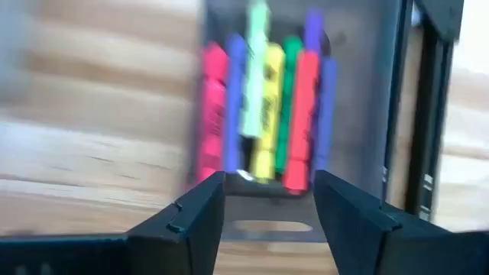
How wide is the red Sharpie marker located at column 296, row 176 from the gripper's point of view? Round it.
Answer:
Roughly 2 cm.
longest dimension the red Sharpie marker located at column 296, row 176
Round it.
Answer:
around 12 cm
If you stretched a string from the purple marker located at column 237, row 43 straight to the red Sharpie marker located at column 296, row 176, how long would it be? Round it.
Answer:
I'd say 12 cm.
